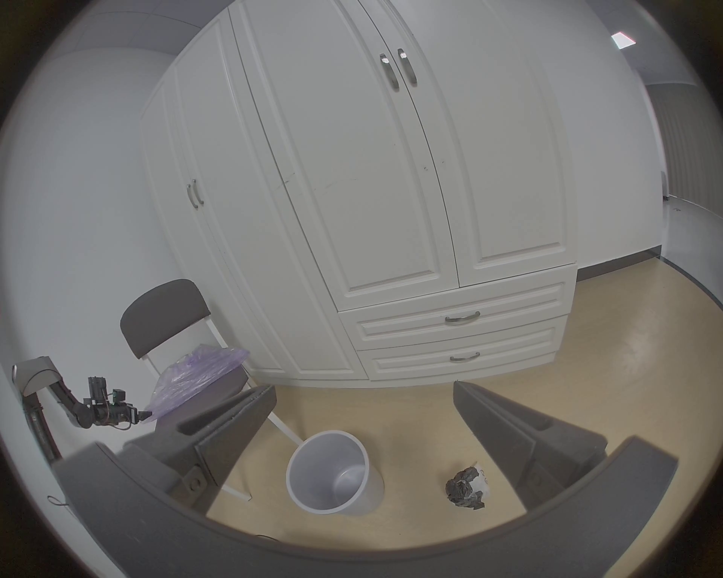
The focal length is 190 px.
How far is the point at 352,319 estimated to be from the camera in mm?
663

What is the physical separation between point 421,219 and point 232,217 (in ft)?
2.038

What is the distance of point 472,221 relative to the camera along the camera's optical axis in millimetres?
443

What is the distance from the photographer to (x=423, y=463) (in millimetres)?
483

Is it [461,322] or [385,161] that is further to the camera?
[461,322]

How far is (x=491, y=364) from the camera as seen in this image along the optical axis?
0.630 meters

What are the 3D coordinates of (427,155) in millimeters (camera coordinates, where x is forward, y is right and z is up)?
(395, 157, 317)

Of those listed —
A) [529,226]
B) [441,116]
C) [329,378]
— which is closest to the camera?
[441,116]

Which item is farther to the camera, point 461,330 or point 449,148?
point 461,330

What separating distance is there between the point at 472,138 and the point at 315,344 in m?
0.844

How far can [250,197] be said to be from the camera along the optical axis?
0.535m

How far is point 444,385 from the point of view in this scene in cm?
72.8

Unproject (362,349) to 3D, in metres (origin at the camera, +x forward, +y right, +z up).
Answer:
(0.722, 0.002, -0.225)

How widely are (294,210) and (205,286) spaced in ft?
2.143

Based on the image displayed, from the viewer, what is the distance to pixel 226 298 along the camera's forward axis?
0.782m

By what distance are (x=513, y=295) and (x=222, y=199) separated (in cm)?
99.9

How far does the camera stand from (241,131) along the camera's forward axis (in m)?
0.435

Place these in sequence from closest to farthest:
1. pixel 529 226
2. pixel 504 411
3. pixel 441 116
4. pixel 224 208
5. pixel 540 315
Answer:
1. pixel 504 411
2. pixel 441 116
3. pixel 529 226
4. pixel 540 315
5. pixel 224 208

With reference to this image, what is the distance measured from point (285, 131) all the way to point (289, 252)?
36.1 centimetres

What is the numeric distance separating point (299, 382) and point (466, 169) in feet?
3.697

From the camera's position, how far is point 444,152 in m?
0.383

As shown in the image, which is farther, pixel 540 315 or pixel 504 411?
pixel 540 315

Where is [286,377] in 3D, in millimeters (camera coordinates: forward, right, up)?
(964, -410, -478)
